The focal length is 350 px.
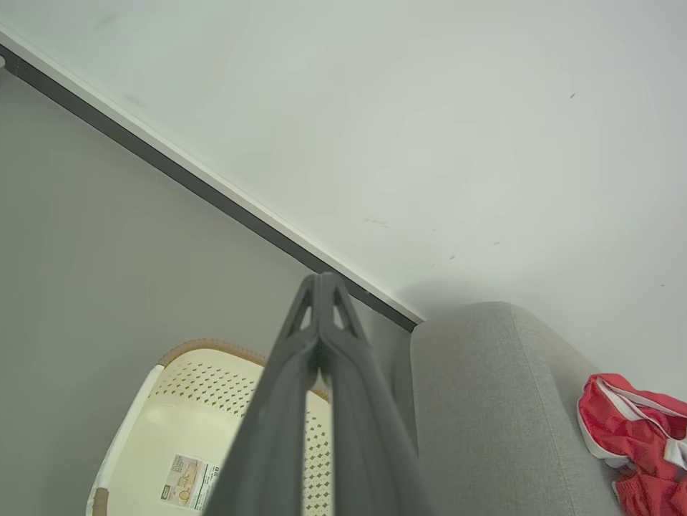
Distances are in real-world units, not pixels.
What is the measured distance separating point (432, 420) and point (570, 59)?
60.6 centimetres

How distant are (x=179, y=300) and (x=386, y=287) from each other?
473 mm

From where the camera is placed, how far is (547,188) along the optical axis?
654 mm

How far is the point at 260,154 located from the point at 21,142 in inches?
14.86

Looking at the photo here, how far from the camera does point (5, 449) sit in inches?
12.32

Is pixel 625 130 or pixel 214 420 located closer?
pixel 214 420

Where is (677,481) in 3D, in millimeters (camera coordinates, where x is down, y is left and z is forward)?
(300, -450, 445)

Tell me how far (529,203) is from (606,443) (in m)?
0.413

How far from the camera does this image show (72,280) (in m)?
0.449

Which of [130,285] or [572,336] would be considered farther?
[572,336]

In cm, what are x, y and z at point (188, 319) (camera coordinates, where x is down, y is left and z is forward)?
(10.1, 25.3, 54.3)

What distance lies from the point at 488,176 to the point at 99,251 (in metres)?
0.665

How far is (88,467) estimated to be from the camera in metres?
0.359

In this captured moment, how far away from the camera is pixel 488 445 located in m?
0.519

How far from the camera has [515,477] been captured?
0.473 meters

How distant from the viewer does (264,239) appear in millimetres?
758

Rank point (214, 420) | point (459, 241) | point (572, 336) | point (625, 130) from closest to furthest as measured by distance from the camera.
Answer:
point (214, 420) < point (625, 130) < point (459, 241) < point (572, 336)

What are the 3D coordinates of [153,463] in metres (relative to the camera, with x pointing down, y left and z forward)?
(0.265, 0.244, 0.408)

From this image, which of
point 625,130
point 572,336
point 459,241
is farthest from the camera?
point 572,336

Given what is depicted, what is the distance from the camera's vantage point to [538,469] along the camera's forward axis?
18.49 inches

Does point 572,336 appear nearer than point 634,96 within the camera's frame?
No

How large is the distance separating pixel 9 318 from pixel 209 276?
29.3 cm

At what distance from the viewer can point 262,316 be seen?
0.651 meters
